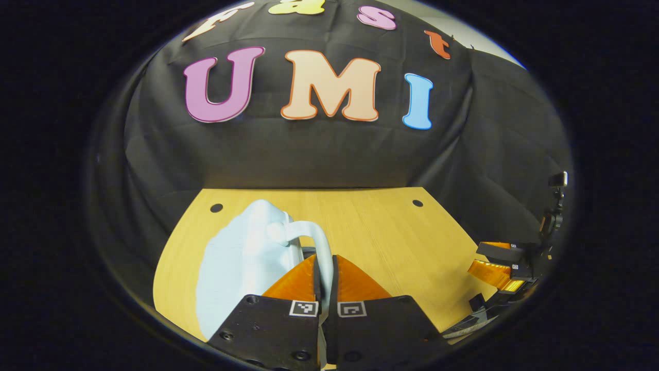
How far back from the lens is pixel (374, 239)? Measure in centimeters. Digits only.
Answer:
48.1
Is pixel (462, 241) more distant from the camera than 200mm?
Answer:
yes
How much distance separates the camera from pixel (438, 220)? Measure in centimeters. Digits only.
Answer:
57.7
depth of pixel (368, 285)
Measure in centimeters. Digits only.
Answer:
8.4
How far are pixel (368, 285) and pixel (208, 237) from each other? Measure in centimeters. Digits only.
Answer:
51.8
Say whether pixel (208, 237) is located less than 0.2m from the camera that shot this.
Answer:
no
